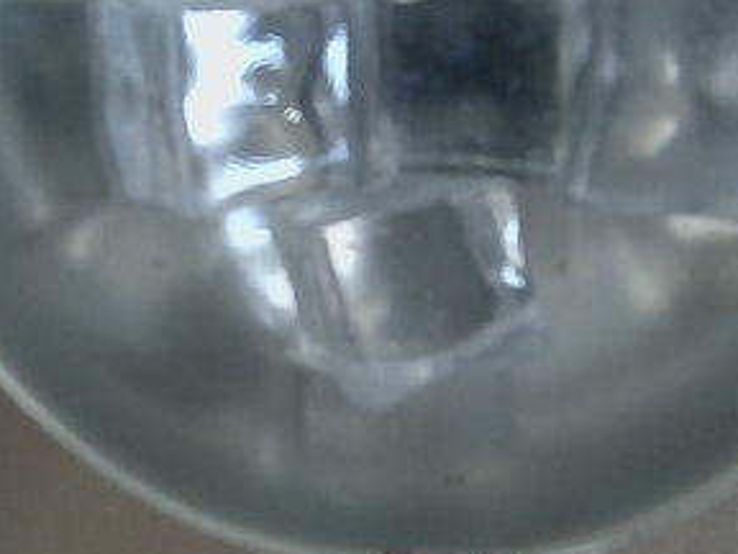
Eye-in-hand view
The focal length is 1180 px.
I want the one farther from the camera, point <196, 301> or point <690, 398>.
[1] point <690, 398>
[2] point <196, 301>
1
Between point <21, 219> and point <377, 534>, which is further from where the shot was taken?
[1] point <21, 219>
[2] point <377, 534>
1
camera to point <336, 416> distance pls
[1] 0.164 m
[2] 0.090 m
1
